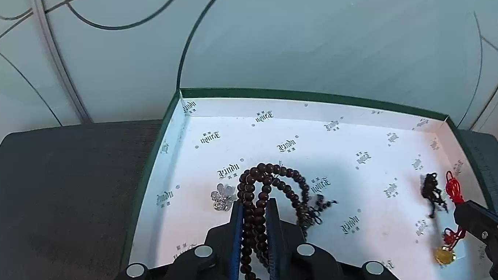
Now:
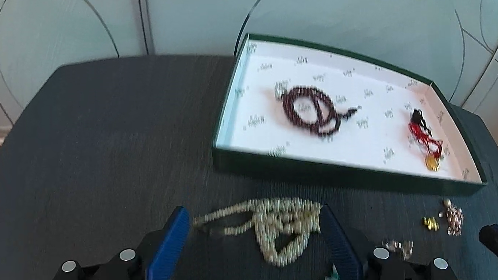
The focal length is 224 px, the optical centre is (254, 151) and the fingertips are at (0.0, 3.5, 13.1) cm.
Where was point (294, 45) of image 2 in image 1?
[250, 98]
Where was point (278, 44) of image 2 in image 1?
[226, 99]
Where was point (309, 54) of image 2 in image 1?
[274, 107]
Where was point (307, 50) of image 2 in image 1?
[269, 101]
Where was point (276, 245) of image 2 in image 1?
out of view
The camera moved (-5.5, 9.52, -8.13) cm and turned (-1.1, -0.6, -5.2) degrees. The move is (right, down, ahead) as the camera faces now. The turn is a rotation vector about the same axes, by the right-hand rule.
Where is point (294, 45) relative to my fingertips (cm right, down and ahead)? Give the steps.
In image 1: (250, 98)
Lens distortion: too large to triangulate
Estimated depth ≈ 29.2 cm
Right of the camera ≈ 5.8 cm
Down from the camera ≈ -15.2 cm
Offset = (right, down, depth) - fingertips = (5.8, -15.2, 29.2) - (0.0, 3.5, 13.1) = (5.8, -18.7, 16.1) cm
Between the fingers? no
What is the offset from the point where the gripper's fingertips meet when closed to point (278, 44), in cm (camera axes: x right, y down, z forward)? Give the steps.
In image 1: (226, 99)
Lens distortion: too large to triangulate
Estimated depth ≈ 29.2 cm
Right of the camera ≈ 3.4 cm
Down from the camera ≈ -15.3 cm
Offset = (right, down, depth) - fingertips = (3.4, -15.3, 29.2) - (0.0, 3.5, 13.1) = (3.4, -18.8, 16.1) cm
Between the fingers? no
